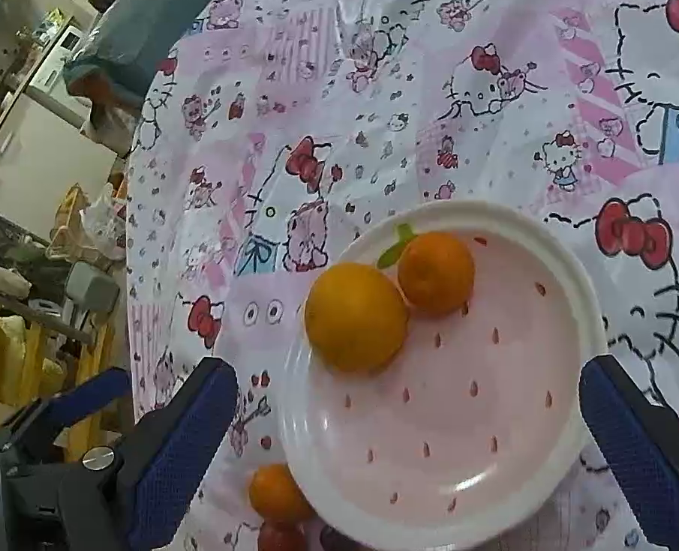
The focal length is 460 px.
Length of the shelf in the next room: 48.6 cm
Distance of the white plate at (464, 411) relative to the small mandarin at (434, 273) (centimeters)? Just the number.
7.7
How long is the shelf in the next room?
The shelf in the next room is 48.6 cm long.
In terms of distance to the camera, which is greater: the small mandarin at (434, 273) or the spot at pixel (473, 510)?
small mandarin at (434, 273)
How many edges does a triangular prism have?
Nine edges
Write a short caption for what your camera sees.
Citrus fruit on a strawberry-style plate
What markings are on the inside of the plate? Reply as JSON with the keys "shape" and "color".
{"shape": "small seed-like drops", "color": "red"}
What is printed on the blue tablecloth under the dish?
It's pink and white, with Hello Kitty cartoons.
